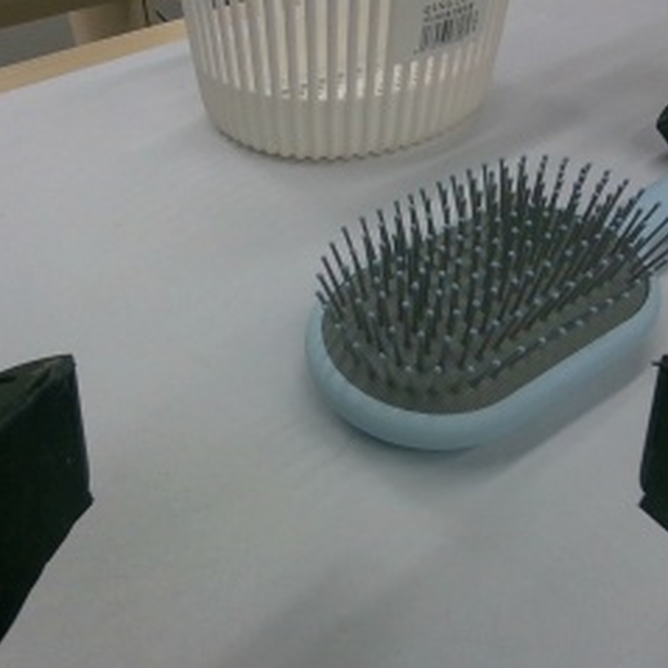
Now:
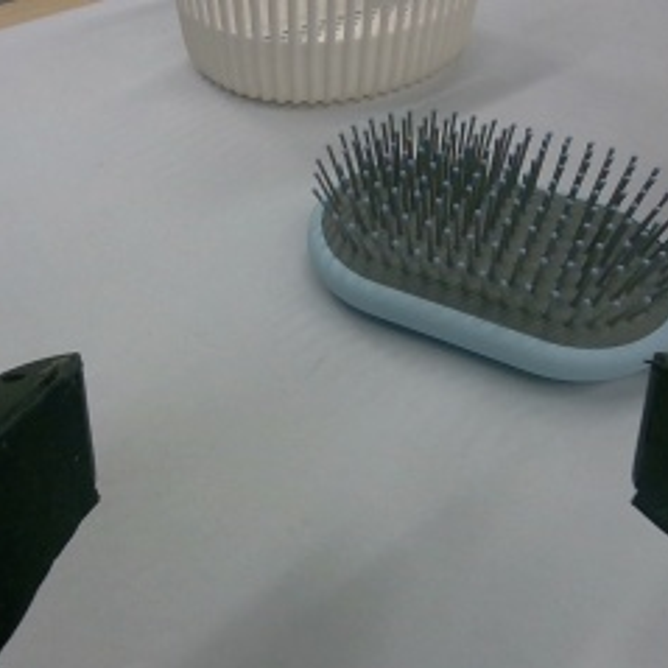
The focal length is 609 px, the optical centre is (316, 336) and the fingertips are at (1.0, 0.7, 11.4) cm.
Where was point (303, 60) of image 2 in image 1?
[322, 115]
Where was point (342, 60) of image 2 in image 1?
[362, 115]
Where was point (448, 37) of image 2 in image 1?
[469, 90]
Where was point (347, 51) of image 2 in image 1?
[367, 106]
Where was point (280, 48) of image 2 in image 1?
[298, 104]
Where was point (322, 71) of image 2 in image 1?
[342, 126]
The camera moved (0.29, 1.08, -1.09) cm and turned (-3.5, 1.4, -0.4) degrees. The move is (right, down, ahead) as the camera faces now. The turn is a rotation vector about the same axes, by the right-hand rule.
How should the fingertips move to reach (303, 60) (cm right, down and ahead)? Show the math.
Match in image 1: (322, 115)
Lens distortion: small, but the parallax is too slight for a reliable depth
Estimated depth ≈ 25.7 cm
Right of the camera = (x − centre x) × depth / focal length = (303 − 316) × 25.7 / 609 = -0.5 cm
Down from the camera = (y − centre y) × depth / focal length = (60 − 336) × 25.7 / 609 = -11.6 cm
From the fingertips = (right, down, depth) − fingertips = (-0.5, -11.6, 25.7) − (1.0, 0.7, 11.4) = (-1.5, -12.3, 14.3) cm
Between the fingers? no
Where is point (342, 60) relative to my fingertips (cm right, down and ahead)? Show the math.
Match in image 1: (362, 115)
Lens distortion: small, but the parallax is too slight for a reliable depth
Estimated depth ≈ 25.7 cm
Right of the camera = (x − centre x) × depth / focal length = (342 − 316) × 25.7 / 609 = 1.1 cm
Down from the camera = (y − centre y) × depth / focal length = (60 − 336) × 25.7 / 609 = -11.6 cm
From the fingertips = (right, down, depth) − fingertips = (1.1, -11.6, 25.7) − (1.0, 0.7, 11.4) = (0.1, -12.3, 14.3) cm
Between the fingers? no
